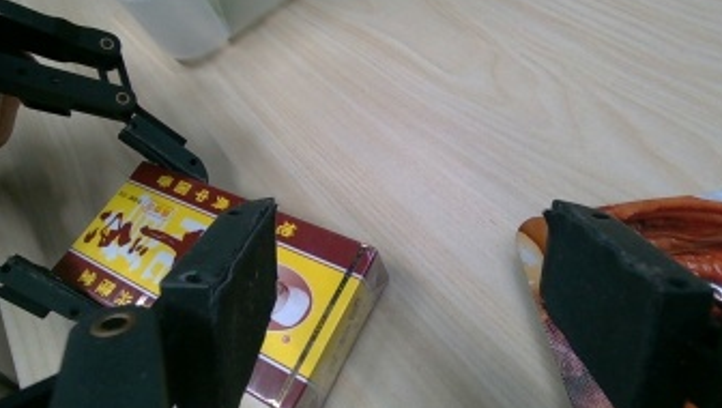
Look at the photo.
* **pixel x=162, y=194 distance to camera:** 19.3 centimeters.
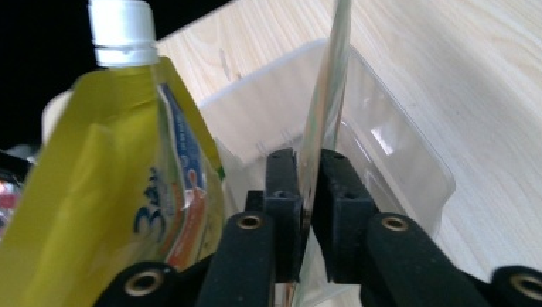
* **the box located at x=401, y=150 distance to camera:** 19.7 centimeters.
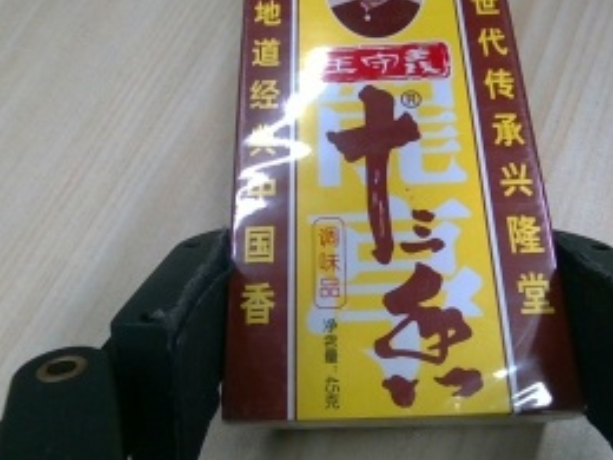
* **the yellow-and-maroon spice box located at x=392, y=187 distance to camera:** 8.4 centimeters.
